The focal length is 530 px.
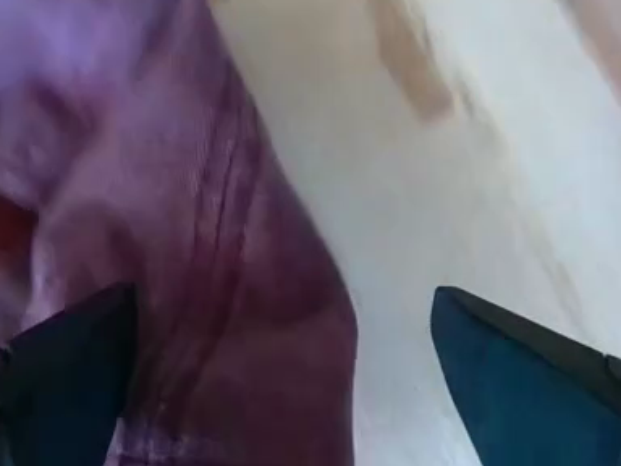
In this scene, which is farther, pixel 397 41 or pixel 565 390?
pixel 397 41

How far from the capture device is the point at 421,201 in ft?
0.51

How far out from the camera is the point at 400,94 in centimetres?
15.8

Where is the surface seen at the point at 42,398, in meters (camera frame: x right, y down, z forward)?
(-0.033, 0.021, 0.062)

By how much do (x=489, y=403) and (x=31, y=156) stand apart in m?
0.12

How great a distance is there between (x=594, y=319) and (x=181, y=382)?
0.378ft

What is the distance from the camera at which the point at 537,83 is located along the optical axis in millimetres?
162

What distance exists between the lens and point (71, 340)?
0.241ft

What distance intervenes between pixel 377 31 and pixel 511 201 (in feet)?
0.21

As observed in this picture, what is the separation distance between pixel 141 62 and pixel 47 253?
2.04 inches

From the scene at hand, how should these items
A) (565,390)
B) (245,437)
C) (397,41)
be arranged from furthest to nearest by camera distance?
(397,41)
(245,437)
(565,390)

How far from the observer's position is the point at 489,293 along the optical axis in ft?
0.51

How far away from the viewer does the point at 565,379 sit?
0.07m

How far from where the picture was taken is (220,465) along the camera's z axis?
0.11 metres

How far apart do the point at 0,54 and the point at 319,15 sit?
9.3 centimetres

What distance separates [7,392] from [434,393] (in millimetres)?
118

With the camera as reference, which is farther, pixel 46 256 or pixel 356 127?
pixel 356 127

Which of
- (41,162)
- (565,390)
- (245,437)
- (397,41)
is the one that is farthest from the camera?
(397,41)

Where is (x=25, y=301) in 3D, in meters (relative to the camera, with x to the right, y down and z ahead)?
(-0.076, 0.018, 0.132)

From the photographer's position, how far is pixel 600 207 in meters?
0.16

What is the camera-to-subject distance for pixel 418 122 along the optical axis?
15.8cm

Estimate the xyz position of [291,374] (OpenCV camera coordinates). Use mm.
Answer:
(-5, 32, 120)
